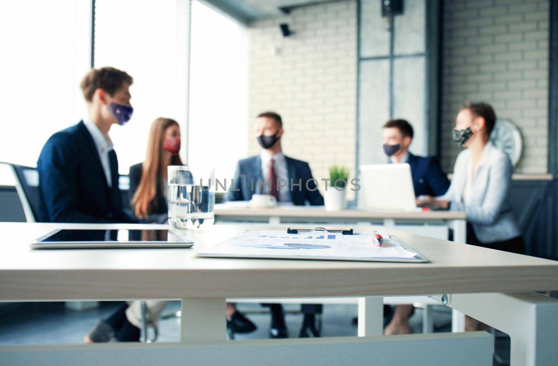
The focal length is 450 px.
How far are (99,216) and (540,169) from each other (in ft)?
13.9

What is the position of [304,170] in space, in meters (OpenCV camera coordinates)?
(0.18, -0.09, 3.29)

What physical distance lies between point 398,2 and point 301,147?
192 centimetres

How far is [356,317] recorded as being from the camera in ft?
9.75

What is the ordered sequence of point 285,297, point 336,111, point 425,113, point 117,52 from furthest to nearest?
point 336,111 → point 425,113 → point 117,52 → point 285,297

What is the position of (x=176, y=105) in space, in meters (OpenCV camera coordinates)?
(-1.02, -0.78, 4.52)

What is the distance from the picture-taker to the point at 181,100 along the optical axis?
15.0 ft

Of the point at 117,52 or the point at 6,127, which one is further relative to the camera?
the point at 117,52

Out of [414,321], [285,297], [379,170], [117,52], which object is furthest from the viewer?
[117,52]

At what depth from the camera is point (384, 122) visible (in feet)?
15.1

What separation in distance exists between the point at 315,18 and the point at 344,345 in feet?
17.8

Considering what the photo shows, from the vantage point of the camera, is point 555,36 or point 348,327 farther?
point 555,36

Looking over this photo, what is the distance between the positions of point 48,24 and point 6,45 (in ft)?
1.40

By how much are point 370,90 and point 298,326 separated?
9.15 ft

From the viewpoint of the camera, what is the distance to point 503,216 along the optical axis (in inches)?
92.7

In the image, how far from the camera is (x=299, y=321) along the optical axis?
2.91 m

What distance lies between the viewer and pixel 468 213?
7.59ft

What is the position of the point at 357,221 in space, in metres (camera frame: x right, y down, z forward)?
(0.40, 0.20, 2.33)

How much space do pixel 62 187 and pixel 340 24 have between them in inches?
172

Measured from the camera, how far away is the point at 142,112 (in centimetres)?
392

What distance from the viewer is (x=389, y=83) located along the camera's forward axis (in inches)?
182

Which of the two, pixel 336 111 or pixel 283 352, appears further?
pixel 336 111

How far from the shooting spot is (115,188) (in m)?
2.16
